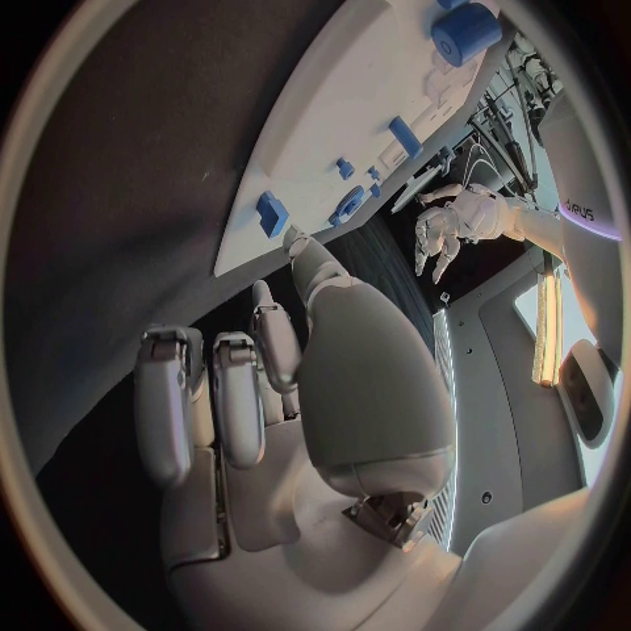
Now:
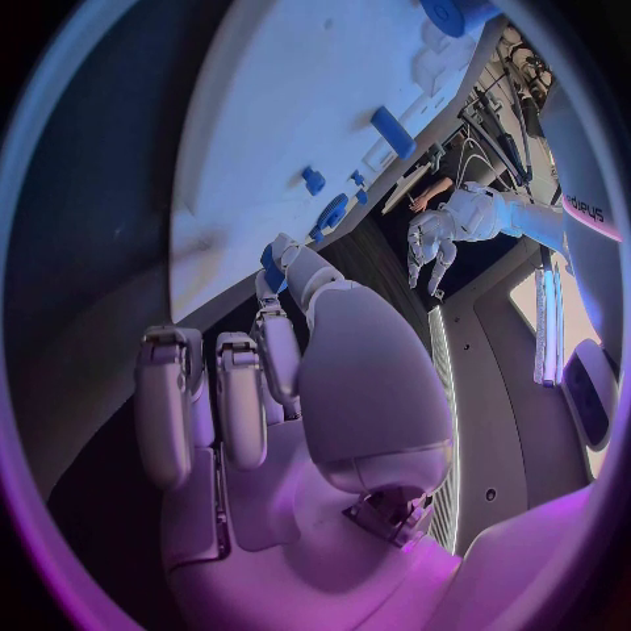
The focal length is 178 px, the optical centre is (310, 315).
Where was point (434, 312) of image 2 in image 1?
[439, 314]
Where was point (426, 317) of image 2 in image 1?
[431, 319]
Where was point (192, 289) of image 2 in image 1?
[236, 247]
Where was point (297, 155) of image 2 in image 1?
[335, 145]
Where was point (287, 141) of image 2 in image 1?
[333, 137]
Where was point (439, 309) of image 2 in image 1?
[444, 312]
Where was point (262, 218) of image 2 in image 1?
[299, 195]
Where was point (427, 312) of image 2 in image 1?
[432, 314]
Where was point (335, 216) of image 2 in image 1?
[353, 204]
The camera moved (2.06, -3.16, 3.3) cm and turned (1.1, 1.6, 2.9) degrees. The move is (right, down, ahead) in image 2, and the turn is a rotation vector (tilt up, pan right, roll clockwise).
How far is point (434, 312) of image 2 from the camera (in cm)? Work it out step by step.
Match in image 1: (439, 314)
Lens distortion: too large to triangulate
Depth ≈ 262.8 cm
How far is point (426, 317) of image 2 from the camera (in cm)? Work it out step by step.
Match in image 1: (431, 319)
Lens distortion: too large to triangulate
Depth ≈ 275.1 cm
